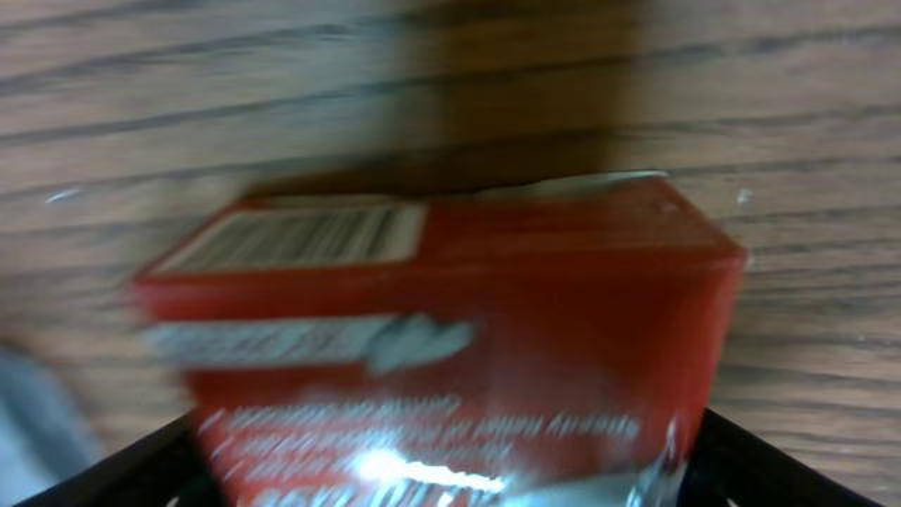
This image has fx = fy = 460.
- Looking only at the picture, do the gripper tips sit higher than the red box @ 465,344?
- nope
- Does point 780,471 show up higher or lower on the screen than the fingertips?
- lower
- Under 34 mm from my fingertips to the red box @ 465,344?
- nope
